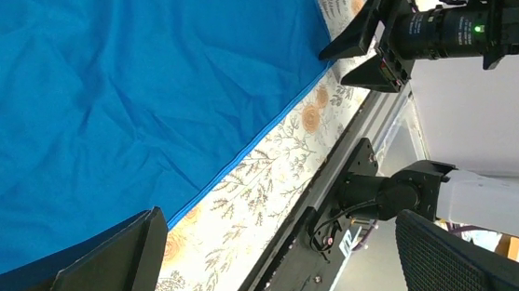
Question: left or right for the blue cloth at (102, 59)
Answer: Left.

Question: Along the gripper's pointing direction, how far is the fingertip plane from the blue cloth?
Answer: 0.180 meters.

